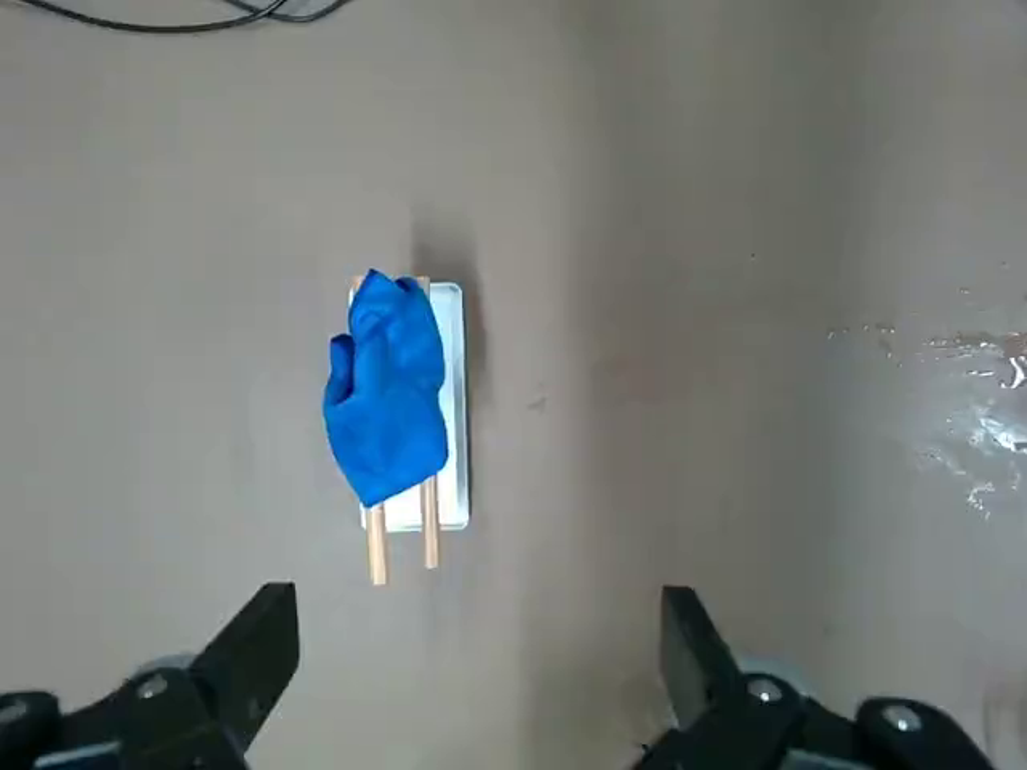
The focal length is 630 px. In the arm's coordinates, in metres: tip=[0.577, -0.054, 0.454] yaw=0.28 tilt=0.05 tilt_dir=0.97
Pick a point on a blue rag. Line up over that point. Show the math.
Blue rag: pixel (382, 416)
Going straight down, the gripper lands at: (497, 402)
Offset right in the picture: about -0.079 m
Offset up in the picture: about 0.009 m, ignoring height (the point only appears below the landing spot because of the viewpoint)
Picture right, in the arm's axes = (cos(yaw), sin(yaw)) = (cos(0.28), sin(0.28)) = (0.961, 0.276)
Picture up, in the arm's axes = (-sin(yaw), cos(yaw)) = (-0.276, 0.961)
Move = offset right * picture right + offset up * picture up = -0.079 * (0.961, 0.276) + 0.009 * (-0.276, 0.961) = (-0.078, -0.013) m
Target = tip + move = (0.577, -0.054) + (-0.078, -0.013) = (0.499, -0.067) m
Length of the move = sqrt((-0.078)^2 + (-0.013)^2) = 0.079 m
Lined up to begin with (within 0.02 m)? 0.079 >= 0.02, so no
